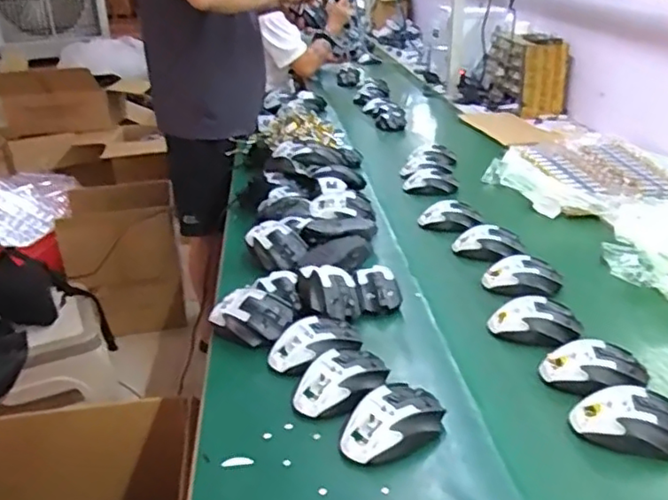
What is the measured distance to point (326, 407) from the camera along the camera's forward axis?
671mm

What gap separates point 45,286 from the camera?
4.631 ft

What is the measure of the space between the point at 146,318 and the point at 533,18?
1.628m

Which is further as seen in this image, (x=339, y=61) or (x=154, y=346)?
(x=339, y=61)

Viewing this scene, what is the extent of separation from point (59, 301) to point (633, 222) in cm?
120.4

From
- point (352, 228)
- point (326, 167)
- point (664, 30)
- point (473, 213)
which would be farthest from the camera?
point (664, 30)

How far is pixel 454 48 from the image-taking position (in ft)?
6.985

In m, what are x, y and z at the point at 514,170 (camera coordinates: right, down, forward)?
(0.382, -0.169, 1.310)

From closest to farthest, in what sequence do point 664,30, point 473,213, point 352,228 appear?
point 352,228 < point 473,213 < point 664,30

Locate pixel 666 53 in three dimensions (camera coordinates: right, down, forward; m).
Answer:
(0.899, -0.531, 1.655)

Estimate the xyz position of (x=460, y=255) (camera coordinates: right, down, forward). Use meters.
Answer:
(0.211, 0.009, 1.039)

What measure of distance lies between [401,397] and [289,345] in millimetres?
173

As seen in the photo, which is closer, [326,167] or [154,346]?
[326,167]

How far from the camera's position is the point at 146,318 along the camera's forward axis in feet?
7.305

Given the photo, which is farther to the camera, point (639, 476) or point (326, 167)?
point (326, 167)

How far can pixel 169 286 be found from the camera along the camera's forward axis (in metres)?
2.213

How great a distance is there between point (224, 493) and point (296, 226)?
21.76 inches

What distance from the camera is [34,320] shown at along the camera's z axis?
54.88 inches

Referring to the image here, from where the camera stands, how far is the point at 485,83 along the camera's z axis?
2.166m

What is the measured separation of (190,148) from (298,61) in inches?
32.22

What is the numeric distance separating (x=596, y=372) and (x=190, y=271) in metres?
1.694

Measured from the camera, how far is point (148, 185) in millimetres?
2338

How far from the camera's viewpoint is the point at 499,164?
1359 millimetres
